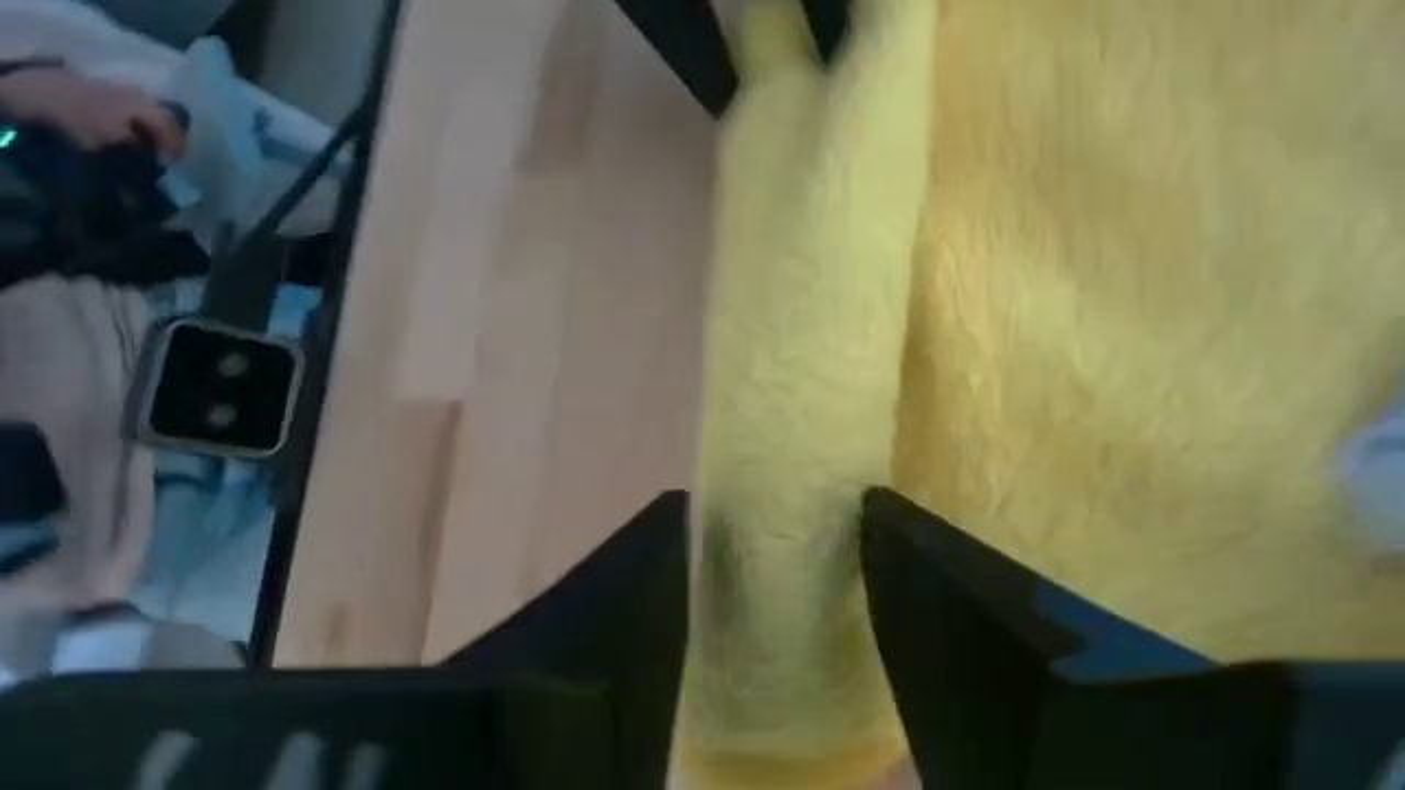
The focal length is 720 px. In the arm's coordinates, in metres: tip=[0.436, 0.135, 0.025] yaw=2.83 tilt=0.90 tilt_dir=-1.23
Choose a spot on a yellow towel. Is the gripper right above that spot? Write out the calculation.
Yellow towel: pixel (793, 725)
Going straight down, the gripper lands at: (773, 519)
Error right in the picture: about 0.002 m
Error up in the picture: about -0.029 m
Picture right, in the arm's axes = (cos(yaw), sin(yaw)) = (cos(2.83), sin(2.83)) = (-0.952, 0.307)
Picture up, in the arm's axes = (-sin(yaw), cos(yaw)) = (-0.307, -0.952)
Move = error right * picture right + error up * picture up = 0.002 * (-0.952, 0.307) + (-0.029) * (-0.307, -0.952) = (0.007, 0.028) m
Target = tip + move = (0.436, 0.135) + (0.007, 0.028) = (0.443, 0.163) m
Length of the move = sqrt(0.007^2 + 0.028^2) = 0.029 m
Lined up (within 0.02 m)? 0.029 >= 0.02, so no
